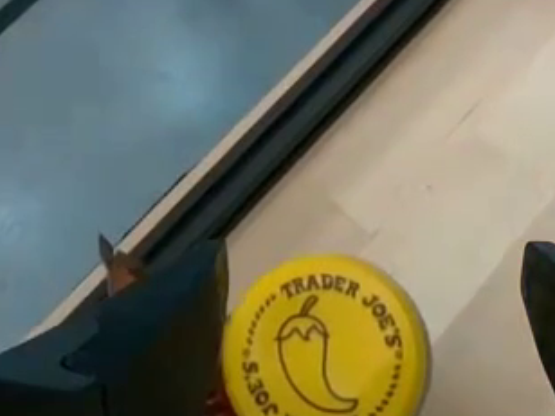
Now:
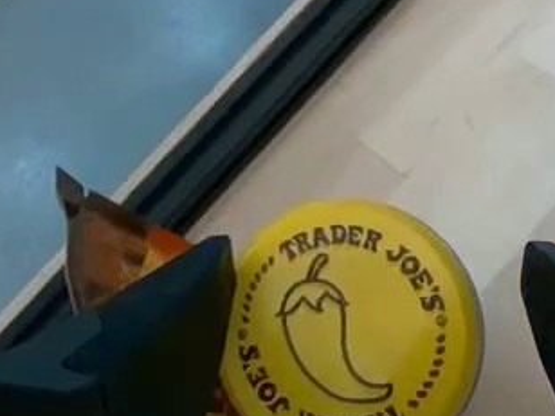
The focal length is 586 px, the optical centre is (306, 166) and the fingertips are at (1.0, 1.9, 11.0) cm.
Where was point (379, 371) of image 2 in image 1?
[348, 389]
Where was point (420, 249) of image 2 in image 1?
[387, 298]
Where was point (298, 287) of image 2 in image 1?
[292, 319]
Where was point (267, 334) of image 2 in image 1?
[266, 353]
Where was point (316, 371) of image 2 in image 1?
[301, 385]
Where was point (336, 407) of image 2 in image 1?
[313, 414]
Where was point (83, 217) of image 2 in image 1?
[117, 273]
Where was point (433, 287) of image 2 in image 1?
[394, 328]
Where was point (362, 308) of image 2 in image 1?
[340, 340]
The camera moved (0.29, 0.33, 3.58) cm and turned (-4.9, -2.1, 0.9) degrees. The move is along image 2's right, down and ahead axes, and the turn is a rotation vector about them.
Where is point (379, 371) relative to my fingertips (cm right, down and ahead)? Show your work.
Match in image 1: (348, 389)
Lens distortion: small
Corrected for the turn = (348, 389) rotated by (4.9, 2.1, -0.9) degrees = (371, 333)
Parallax in y = 333 - 371 = -38 px
Pixels from centre = 333 - 166 = 167 px
Depth = (focal length * move down - pixels from centre * move ahead) / parallax = (586 * 0.33 - 167 * 3.58) / (-38) = (193.38 - 597.86) / (-38) = -404.48 / (-38) = 10.6 cm
Right of the camera = (x - centre x) * depth / focal length = (379 - 306) * 10.6 / 586 = 1.3 cm
Down from the camera = (y - centre y) * depth / focal length = (371 - 166) * 10.6 / 586 = 3.7 cm
Offset = (right, down, depth) - fingertips = (1.3, 3.7, 10.6) - (1.0, 1.9, 11.0) = (0.3, 1.8, -0.4) cm
Would closing now pinch that exact spot? maybe
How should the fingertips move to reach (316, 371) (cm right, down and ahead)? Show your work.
Match in image 1: (301, 385)
Lens distortion: small
Corrected for the turn = (301, 385) rotated by (4.9, 2.1, -0.9) degrees = (325, 329)
Parallax in y = 329 - 371 = -42 px
Pixels from centre = 329 - 166 = 163 px
Depth = (focal length * move down - pixels from centre * move ahead) / parallax = (586 * 0.33 - 163 * 3.58) / (-42) = (193.38 - 583.54) / (-42) = -390.16 / (-42) = 9.3 cm
Right of the camera = (x - centre x) * depth / focal length = (316 - 306) * 9.3 / 586 = 0.2 cm
Down from the camera = (y - centre y) * depth / focal length = (371 - 166) * 9.3 / 586 = 3.3 cm
Offset = (right, down, depth) - fingertips = (0.2, 3.3, 9.3) - (1.0, 1.9, 11.0) = (-0.8, 1.4, -1.7) cm
Would closing now pinch that exact spot? yes
